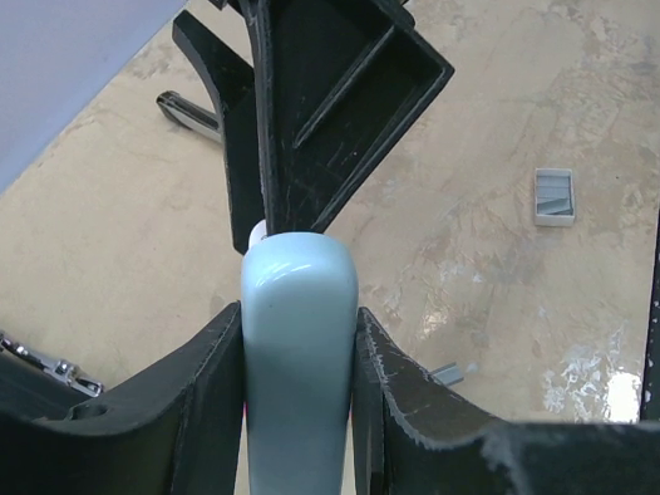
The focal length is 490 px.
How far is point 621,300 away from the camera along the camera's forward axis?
36.3 cm

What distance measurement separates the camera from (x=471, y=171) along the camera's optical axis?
0.47 metres

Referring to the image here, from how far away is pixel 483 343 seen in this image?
0.37 m

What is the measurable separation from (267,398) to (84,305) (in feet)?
1.36

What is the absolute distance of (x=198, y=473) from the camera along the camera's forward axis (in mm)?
87

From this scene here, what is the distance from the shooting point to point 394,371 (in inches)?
3.73

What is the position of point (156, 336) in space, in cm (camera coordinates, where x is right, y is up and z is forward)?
(-15.4, -7.8, 43.1)

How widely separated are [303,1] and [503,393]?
0.29 m

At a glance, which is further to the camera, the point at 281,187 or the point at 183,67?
the point at 183,67

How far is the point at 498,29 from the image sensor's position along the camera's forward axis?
1.918 feet

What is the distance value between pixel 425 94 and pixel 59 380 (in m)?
0.34

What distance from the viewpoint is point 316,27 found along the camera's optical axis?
15.4 cm

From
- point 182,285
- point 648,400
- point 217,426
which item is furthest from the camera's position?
point 182,285

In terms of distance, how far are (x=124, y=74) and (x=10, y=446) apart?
0.78 metres

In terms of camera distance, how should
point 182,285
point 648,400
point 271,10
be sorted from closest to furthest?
point 271,10, point 648,400, point 182,285

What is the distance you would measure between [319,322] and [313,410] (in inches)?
0.94

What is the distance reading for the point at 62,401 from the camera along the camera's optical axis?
0.34 m

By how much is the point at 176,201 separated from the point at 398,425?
0.50 metres

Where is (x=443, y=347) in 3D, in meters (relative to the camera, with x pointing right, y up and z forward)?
(0.085, -0.075, 0.371)

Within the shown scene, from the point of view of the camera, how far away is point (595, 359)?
1.124ft

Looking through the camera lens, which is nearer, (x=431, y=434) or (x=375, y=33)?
(x=431, y=434)

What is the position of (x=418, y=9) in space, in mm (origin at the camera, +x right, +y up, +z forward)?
(119, 320, 648)

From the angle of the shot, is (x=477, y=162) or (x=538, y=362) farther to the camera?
(x=477, y=162)
